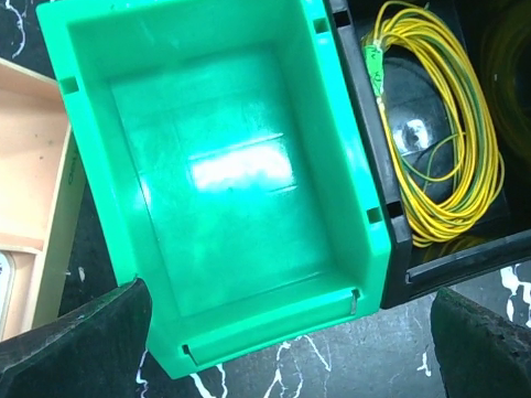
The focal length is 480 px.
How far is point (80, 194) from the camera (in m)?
0.270
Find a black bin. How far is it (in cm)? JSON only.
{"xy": [502, 6], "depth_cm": 26.2}
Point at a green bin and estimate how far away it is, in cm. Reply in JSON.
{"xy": [197, 67], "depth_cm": 27.9}
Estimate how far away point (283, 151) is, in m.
0.288
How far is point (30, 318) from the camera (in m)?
0.231
